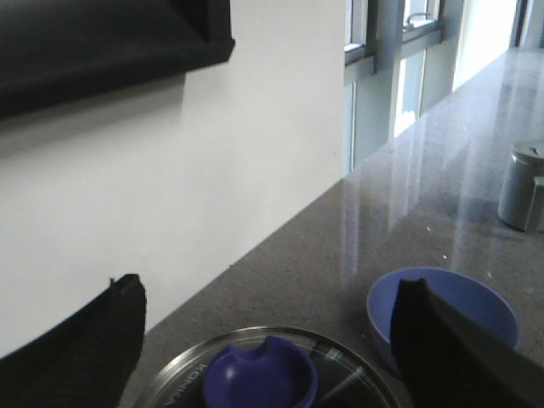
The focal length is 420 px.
If the gripper shifted slightly left, as seen from its camera, would its distance to the lid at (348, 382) become smaller or larger?
A: smaller B: larger

B: larger

Would pushing the lid toward the gripper mean moving it leftward in the camera's view?
A: yes B: no

A: yes

